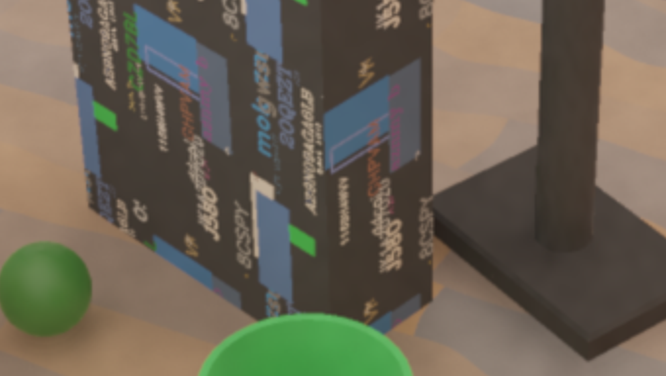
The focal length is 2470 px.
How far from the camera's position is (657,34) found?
1200mm

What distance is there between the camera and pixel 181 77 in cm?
99.5

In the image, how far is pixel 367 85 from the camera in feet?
3.10

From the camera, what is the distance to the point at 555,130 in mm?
1011

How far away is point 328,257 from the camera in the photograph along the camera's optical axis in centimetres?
97.7

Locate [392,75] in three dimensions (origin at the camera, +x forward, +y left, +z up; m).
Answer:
(0.955, -0.023, 0.044)

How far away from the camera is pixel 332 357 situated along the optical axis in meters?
0.91

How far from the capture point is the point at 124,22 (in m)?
1.01

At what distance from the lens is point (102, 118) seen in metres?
1.06

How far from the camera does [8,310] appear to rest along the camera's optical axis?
1.02 metres
